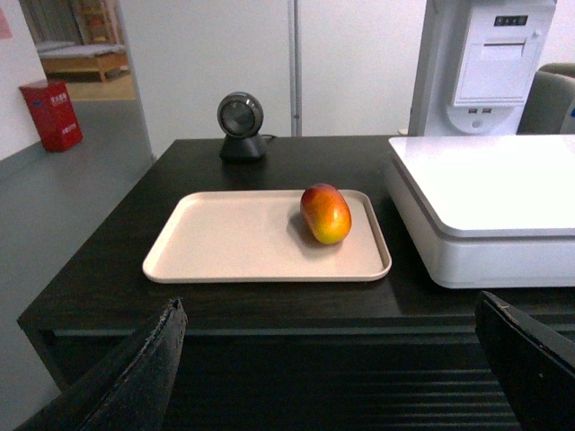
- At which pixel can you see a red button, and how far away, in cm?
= No red button visible
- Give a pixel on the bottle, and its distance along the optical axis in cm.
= No bottle visible
- Point to a round scanner.
= x=241, y=126
- At which pixel can you see a mango, and how far away, in cm?
= x=325, y=215, 46.4 cm
- Tell me the distance from the camera to the beige tray @ x=225, y=243. (in cm) Digits only.
= 49.4
